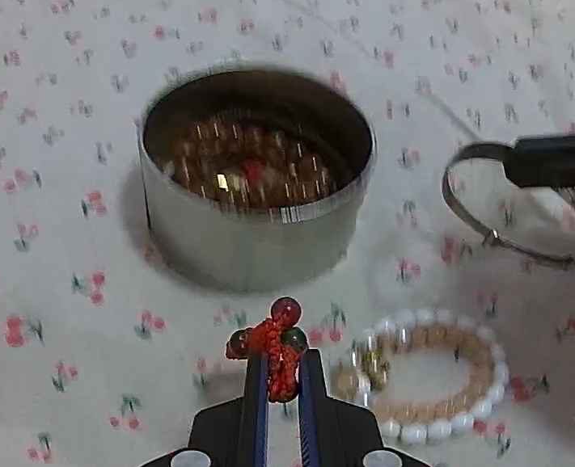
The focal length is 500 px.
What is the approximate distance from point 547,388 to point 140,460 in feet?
0.542

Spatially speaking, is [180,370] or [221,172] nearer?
[180,370]

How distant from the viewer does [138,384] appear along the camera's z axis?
17.4 cm

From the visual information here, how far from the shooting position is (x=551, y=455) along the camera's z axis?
162mm

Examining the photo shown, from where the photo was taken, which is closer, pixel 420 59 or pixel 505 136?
pixel 505 136

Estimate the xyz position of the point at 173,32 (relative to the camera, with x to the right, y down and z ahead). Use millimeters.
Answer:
(-76, -136, 311)

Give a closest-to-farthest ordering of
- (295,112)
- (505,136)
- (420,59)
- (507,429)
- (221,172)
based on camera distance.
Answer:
1. (507,429)
2. (221,172)
3. (295,112)
4. (505,136)
5. (420,59)

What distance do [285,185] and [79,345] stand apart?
0.109 metres

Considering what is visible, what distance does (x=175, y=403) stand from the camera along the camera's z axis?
0.172 metres

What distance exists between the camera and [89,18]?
1.028 feet

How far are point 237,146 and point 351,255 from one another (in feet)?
0.234

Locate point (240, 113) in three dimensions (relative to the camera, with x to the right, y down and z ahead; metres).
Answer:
(-0.022, -0.058, 0.234)

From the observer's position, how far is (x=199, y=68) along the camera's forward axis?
0.290 m

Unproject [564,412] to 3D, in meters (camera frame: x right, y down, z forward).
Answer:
(0.115, 0.073, 0.174)

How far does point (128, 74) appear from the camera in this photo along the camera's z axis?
27.9 cm

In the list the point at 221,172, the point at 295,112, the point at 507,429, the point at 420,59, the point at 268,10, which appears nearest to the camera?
the point at 507,429

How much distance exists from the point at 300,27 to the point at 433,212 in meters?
0.164

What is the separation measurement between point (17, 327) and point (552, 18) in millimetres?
448

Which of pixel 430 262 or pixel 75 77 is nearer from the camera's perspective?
pixel 430 262

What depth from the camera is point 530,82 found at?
0.305 m

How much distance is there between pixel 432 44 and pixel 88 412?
0.299 metres

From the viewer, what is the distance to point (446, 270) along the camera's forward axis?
0.220 meters

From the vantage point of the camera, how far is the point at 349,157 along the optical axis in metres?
0.218
